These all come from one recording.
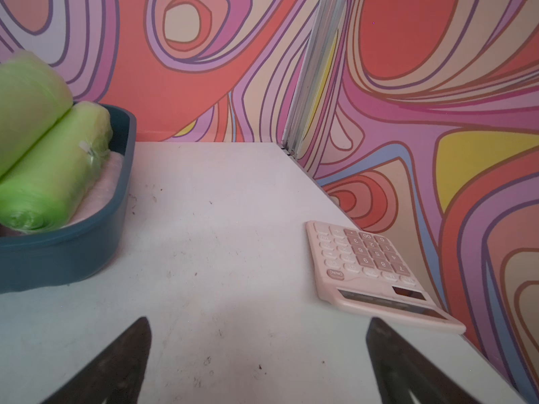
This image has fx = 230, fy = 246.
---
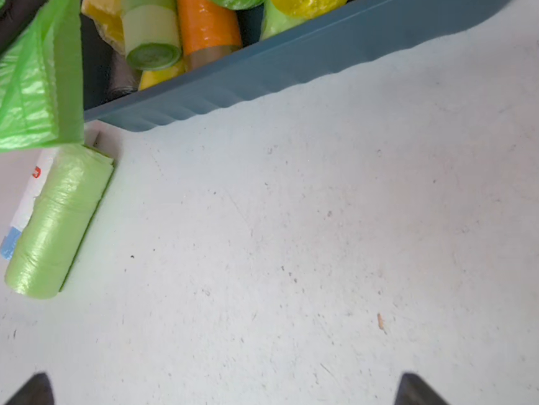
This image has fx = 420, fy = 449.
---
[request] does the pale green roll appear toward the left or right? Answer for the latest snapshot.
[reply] left
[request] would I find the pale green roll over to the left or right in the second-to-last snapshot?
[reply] left
